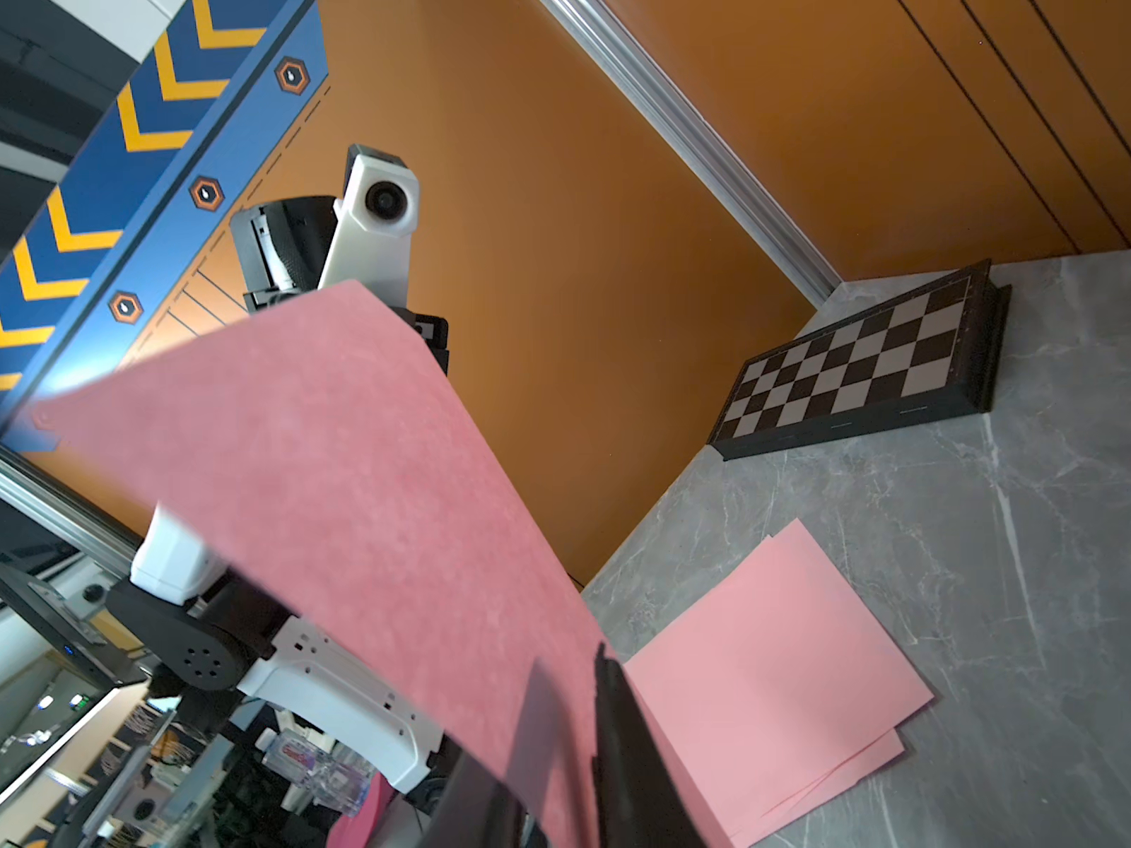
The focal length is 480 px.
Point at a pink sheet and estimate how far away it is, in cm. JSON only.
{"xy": [789, 666], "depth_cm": 40.3}
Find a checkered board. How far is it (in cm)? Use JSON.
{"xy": [898, 366], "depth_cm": 47.3}
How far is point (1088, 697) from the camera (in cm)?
25.6
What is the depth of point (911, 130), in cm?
48.1
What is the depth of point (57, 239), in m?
0.665
